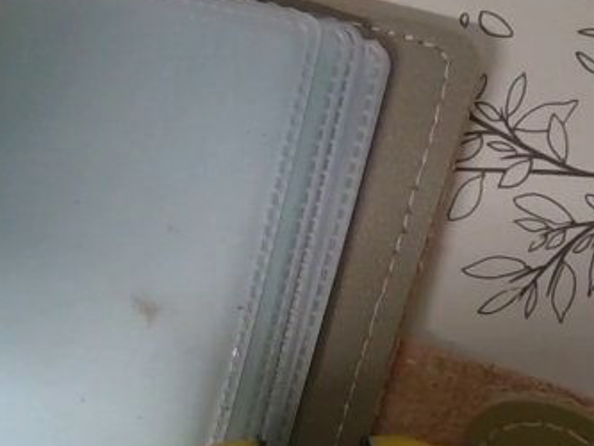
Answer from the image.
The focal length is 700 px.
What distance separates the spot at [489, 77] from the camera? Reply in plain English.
Estimated at 94 millimeters.

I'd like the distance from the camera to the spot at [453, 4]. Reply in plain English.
Approximately 95 millimeters.

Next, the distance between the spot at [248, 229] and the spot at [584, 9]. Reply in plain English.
~53 millimeters

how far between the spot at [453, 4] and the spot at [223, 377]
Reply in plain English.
roughly 60 millimeters

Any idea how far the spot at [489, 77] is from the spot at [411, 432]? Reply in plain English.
Just about 49 millimeters.

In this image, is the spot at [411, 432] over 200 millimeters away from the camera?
no

